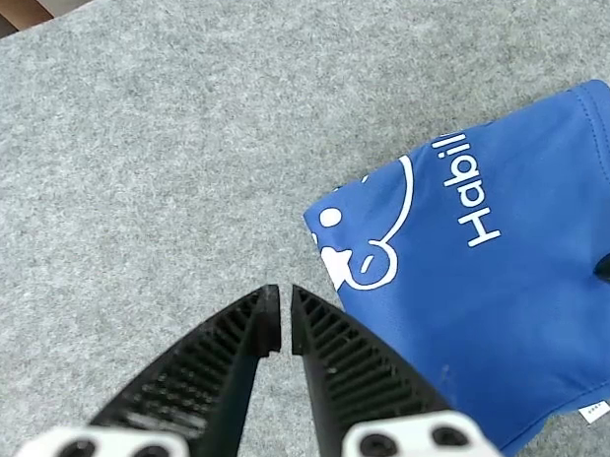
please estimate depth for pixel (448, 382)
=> Pixel (448, 382) sits about 23.2 centimetres away.
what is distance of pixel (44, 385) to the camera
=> I'd say 25.7 centimetres.
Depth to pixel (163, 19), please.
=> Approximately 29.6 centimetres.
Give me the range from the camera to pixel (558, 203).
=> Depth: 24.5 centimetres.
